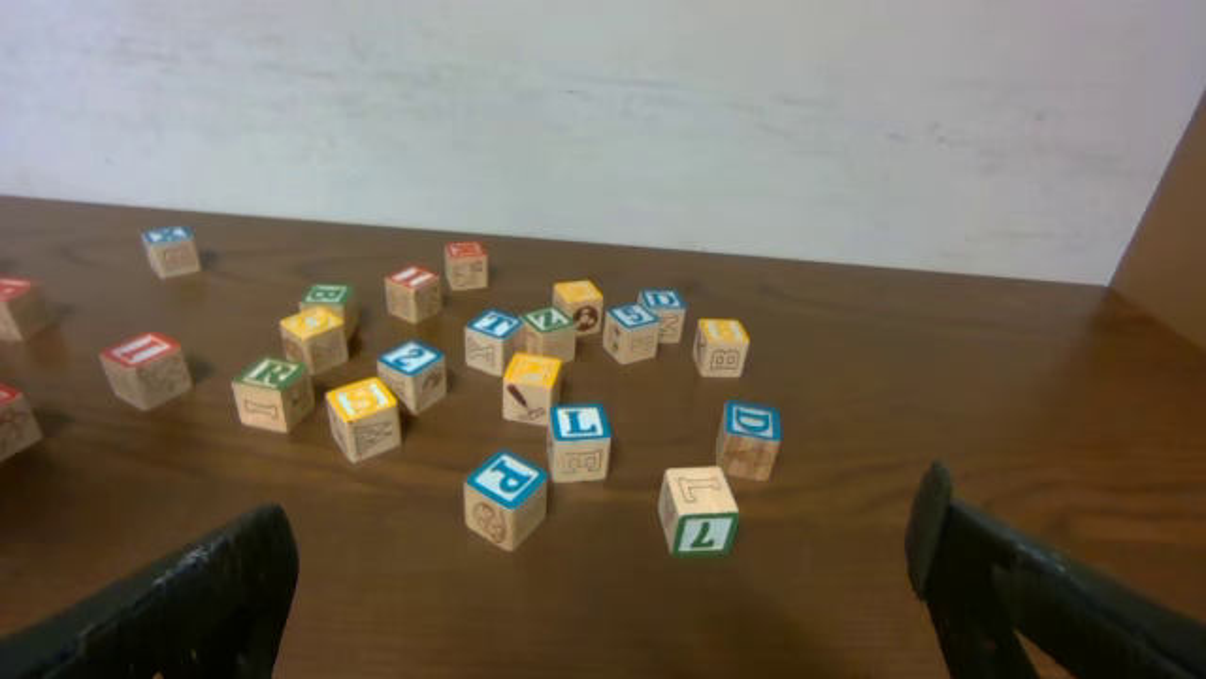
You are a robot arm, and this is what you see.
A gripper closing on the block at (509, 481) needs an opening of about 42 millimetres.
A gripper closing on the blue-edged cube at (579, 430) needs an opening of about 33 millimetres.
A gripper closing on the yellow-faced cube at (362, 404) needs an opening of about 36 millimetres.
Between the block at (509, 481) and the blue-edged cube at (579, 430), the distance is 52 millimetres.
